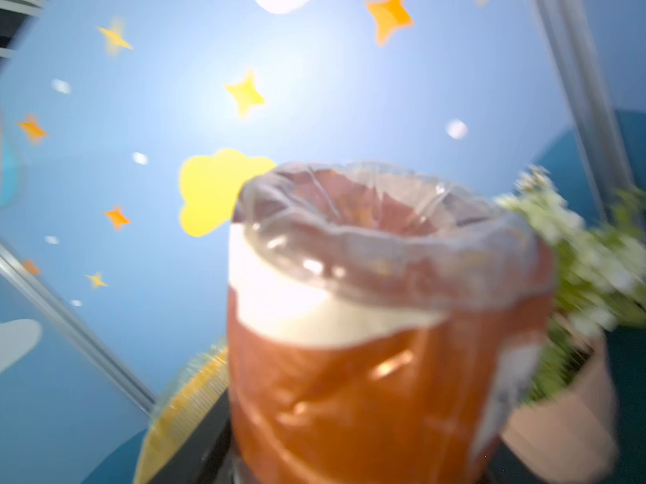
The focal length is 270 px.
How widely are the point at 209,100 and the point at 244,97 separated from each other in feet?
0.210

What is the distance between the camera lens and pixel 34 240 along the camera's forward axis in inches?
25.81

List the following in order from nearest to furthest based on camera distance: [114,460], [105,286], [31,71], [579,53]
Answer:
[579,53]
[31,71]
[105,286]
[114,460]

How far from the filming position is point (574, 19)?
31.2 cm

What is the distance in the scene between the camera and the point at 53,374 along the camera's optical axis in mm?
698

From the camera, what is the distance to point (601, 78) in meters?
0.331

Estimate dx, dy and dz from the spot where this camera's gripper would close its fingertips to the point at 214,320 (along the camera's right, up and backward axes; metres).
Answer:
(-0.266, -0.134, -0.588)

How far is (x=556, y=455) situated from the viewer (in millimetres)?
323

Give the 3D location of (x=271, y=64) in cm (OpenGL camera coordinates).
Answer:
(-8.2, 26.7, -41.8)

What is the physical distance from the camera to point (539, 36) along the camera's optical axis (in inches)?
13.48

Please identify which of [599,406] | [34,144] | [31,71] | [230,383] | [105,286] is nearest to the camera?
[230,383]

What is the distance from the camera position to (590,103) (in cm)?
35.3

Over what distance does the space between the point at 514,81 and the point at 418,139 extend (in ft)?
0.488

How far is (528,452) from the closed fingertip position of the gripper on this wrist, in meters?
0.385

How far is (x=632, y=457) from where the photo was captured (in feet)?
1.095

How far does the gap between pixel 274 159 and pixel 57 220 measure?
0.531 m

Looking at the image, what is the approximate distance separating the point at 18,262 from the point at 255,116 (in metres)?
0.710

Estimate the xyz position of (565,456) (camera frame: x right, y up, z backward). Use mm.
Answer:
(280, -231, -322)

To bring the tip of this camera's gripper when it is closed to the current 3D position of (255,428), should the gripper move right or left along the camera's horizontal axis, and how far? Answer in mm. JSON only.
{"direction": "left", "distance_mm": 18}

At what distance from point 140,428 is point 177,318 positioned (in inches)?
13.94

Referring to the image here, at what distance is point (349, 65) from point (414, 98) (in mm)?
111

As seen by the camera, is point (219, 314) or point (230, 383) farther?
point (219, 314)

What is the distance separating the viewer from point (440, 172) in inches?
17.56

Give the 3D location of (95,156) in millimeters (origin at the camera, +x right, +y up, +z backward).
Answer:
(-451, 161, -539)

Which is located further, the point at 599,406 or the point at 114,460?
the point at 114,460

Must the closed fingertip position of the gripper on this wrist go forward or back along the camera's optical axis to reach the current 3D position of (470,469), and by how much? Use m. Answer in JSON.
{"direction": "back", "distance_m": 0.038}

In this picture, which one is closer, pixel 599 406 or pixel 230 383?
pixel 230 383
